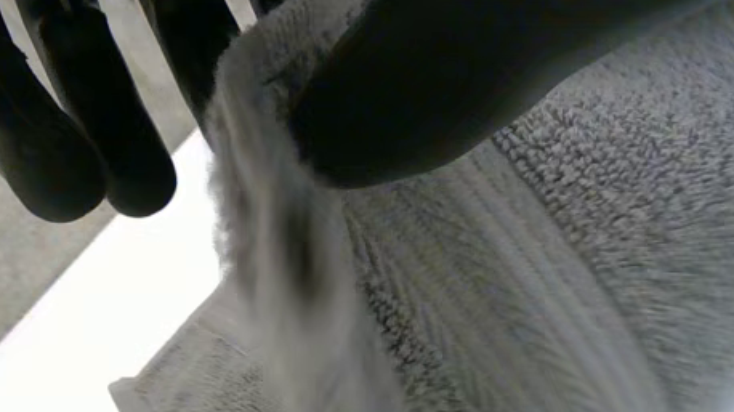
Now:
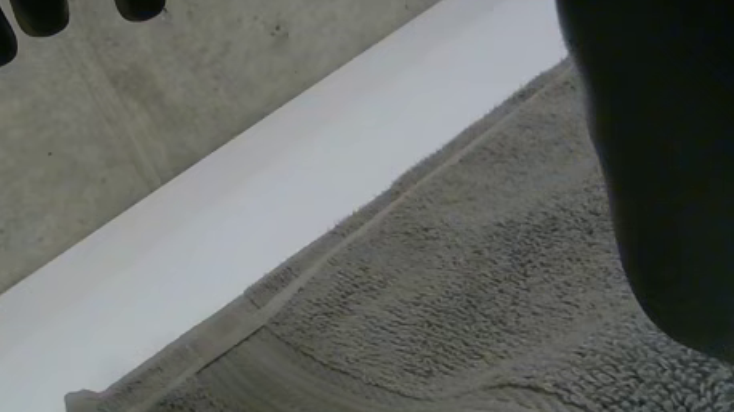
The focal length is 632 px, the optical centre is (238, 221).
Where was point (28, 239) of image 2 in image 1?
[59, 235]
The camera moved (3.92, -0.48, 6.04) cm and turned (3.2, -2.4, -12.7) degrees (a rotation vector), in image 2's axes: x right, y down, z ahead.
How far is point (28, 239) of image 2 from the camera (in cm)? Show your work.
Same point in image 1: (59, 235)
Lens distortion: small
Corrected for the turn = (59, 235) rotated by (-3.2, 2.4, 12.7) degrees = (84, 233)
Disparity in x = 84 - 28 = 56 px
Pixels from centre = 84 - 238 = -154 px
Depth = (focal length * move right - pixels from centre * move ahead) / disparity = (632 * 3.92 - (-154) * 6.04) / 56 = (2477.44 - (-930.16)) / 56 = 3407.6 / 56 = 60.9 cm
